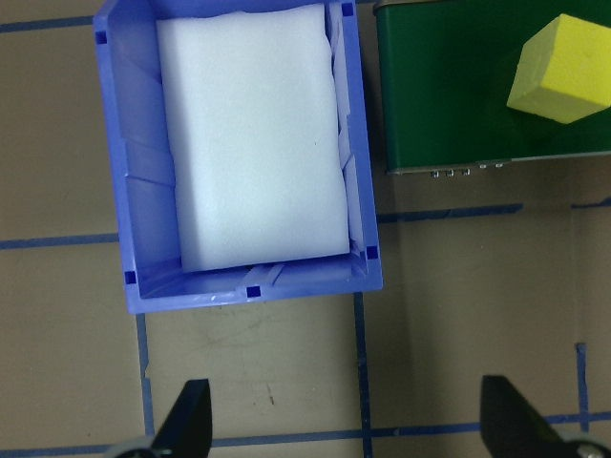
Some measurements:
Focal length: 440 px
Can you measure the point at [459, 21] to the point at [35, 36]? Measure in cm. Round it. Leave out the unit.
44
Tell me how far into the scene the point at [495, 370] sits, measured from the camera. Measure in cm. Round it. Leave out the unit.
48
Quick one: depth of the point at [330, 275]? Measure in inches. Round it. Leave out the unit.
14
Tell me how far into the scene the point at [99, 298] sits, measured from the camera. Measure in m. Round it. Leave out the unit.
0.49
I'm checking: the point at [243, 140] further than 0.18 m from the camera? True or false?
True
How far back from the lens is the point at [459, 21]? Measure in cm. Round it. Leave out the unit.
40
